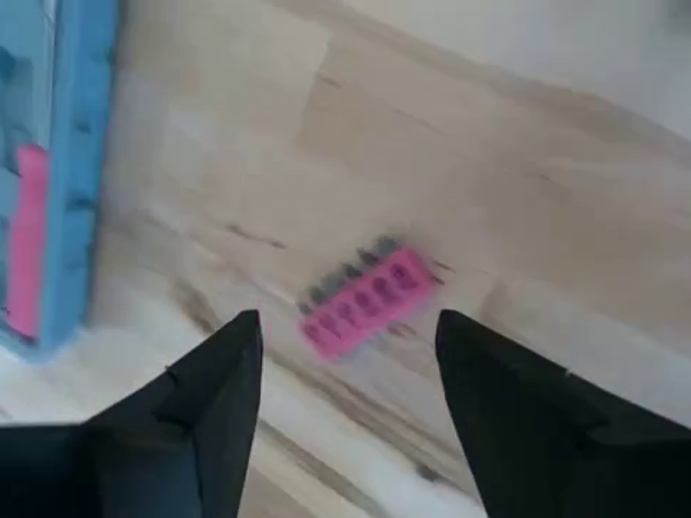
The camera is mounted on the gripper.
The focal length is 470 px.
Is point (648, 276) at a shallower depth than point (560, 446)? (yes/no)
no
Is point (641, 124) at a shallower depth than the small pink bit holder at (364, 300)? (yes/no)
yes
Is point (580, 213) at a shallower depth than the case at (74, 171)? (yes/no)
yes
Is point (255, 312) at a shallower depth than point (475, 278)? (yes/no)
yes
